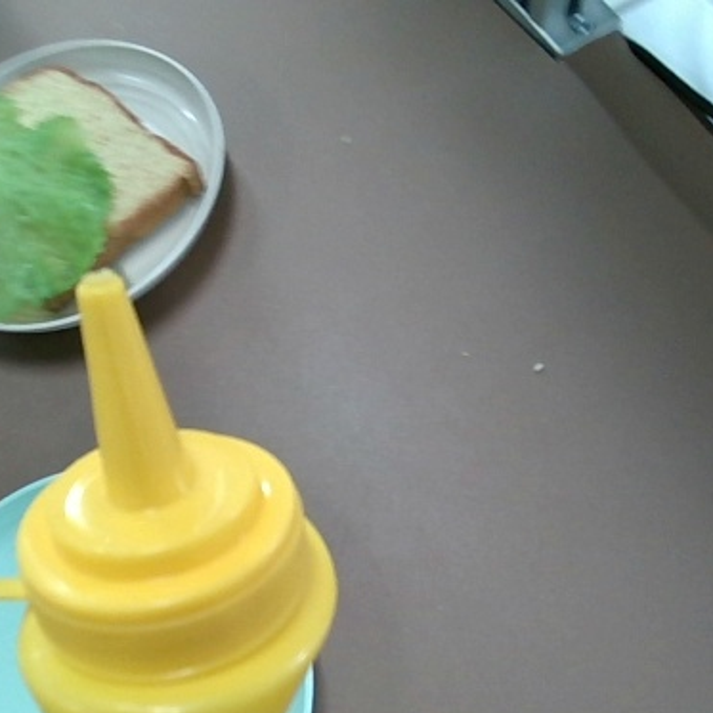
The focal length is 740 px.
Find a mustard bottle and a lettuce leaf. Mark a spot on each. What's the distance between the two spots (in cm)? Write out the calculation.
Mustard bottle: at (182, 582), depth: about 8.4 cm
Lettuce leaf: at (23, 234), depth: about 39.0 cm
Offset across the image: about 18.4 cm
Depth offset = 39.0 - 8.4 = 30.6 cm
Total distance = sqrt(offset across the image^2 + depth offset^2) = sqrt(18.4^2 + 30.6^2) = 35.7 cm
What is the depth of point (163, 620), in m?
0.083
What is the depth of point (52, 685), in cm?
9.0
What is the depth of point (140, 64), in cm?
44.2
